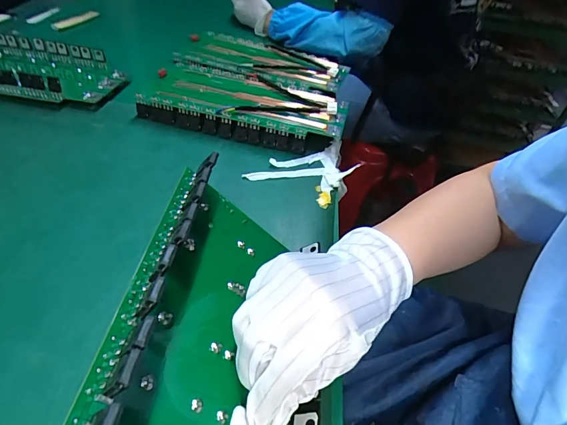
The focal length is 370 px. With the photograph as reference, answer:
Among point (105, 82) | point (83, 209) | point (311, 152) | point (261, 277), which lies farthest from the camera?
point (105, 82)

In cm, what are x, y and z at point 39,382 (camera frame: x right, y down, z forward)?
(-17.2, 12.0, 26.2)

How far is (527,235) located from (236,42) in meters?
0.575

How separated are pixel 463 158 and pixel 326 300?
1524 mm

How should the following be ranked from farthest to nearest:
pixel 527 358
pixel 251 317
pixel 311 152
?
pixel 311 152 → pixel 527 358 → pixel 251 317

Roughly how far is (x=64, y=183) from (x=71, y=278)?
0.132 metres

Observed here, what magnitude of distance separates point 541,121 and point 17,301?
177.7cm

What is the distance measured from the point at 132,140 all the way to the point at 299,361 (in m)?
0.375

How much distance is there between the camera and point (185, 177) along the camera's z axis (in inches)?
11.57

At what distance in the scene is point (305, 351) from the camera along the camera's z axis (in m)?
0.210

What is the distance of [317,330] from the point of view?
0.695 ft

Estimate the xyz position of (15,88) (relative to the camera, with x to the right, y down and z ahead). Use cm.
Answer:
(-36.7, -16.9, 50.9)

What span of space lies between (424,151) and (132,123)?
793 mm

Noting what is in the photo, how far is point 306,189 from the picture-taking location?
45.0 centimetres

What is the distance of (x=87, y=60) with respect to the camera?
59.0 centimetres

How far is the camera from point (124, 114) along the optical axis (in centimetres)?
51.9

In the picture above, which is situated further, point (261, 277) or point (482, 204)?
point (482, 204)

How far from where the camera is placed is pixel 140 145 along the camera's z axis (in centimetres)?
46.7

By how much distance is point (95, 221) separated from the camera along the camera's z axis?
37.5 cm

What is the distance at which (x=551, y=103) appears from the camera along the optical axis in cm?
143.1

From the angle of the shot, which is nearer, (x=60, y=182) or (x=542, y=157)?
(x=542, y=157)

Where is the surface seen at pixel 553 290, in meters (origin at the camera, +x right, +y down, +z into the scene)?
(0.206, 0.059, 0.283)

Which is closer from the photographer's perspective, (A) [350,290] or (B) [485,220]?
(A) [350,290]
